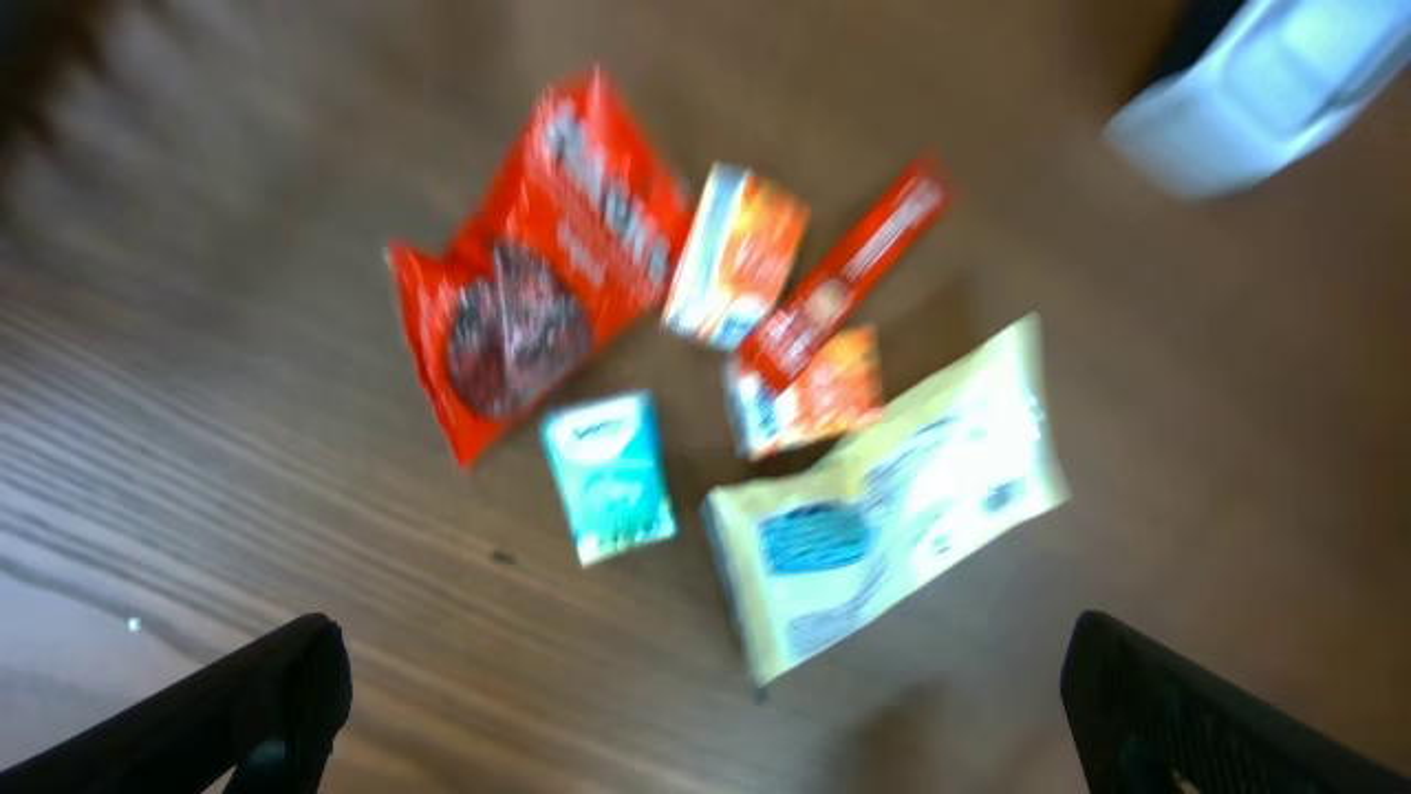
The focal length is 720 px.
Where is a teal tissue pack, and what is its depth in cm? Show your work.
Position in the image: (600, 433)
Edges: (592, 404), (635, 546)
Size in the image = √((635 - 592)² + (546 - 404)²) = 148 px
Physical size ≈ 7.3 cm
Distance = focal length · physical size / size in the image = 720 · 7.3 / 148 = 35.5 cm
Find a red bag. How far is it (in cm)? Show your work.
Position in the image: (552, 274)
Edges: (415, 356), (653, 154)
Size in the image = √((653 - 415)² + (356 - 154)²) = 312 px
Physical size ≈ 13.7 cm
Distance = focal length · physical size / size in the image = 720 · 13.7 / 312 = 31.6 cm
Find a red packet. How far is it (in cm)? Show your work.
Position in the image: (781, 345)
Edges: (830, 256), (868, 292)
Size in the image = √((868 - 830)² + (292 - 256)²) = 52 px
Physical size ≈ 2.8 cm
Distance = focal length · physical size / size in the image = 720 · 2.8 / 52 = 38.8 cm
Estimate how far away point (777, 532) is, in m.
0.357
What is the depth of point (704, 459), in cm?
39.0
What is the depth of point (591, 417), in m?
0.342
